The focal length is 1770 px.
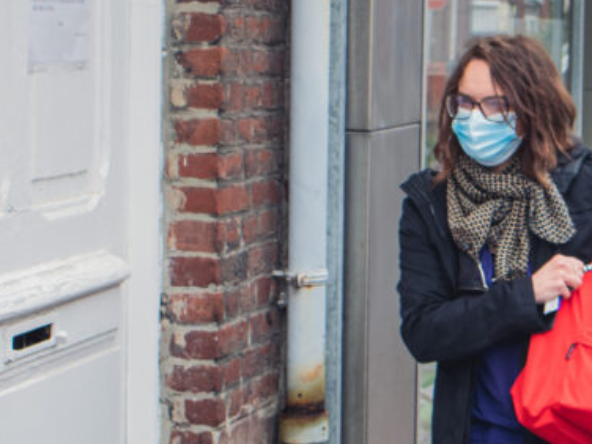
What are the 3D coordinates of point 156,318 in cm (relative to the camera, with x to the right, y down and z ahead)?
(-31, 22, 406)

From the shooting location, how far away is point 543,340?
3.78 meters

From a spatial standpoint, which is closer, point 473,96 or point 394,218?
point 473,96

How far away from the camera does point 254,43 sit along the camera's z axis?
4161mm

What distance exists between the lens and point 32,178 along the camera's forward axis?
11.7 feet

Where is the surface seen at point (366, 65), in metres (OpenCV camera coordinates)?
(0.18, -0.39, 4.48)

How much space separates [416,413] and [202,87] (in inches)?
57.0

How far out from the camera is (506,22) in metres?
6.63

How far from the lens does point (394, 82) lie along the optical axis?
474cm

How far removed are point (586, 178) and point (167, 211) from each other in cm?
95

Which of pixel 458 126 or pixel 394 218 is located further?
pixel 394 218

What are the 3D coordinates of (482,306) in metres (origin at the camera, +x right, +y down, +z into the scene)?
(0.40, 0.18, 3.82)

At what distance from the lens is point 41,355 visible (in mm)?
3588

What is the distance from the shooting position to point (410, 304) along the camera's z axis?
3.97 m

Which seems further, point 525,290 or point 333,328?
point 333,328

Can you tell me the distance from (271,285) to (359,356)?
35cm

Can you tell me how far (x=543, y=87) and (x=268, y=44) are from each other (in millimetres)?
705

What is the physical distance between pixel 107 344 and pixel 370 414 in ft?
3.04

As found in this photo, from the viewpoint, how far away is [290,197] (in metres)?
4.32

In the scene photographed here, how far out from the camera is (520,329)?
3796mm

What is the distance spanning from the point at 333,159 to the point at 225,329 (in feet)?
1.91
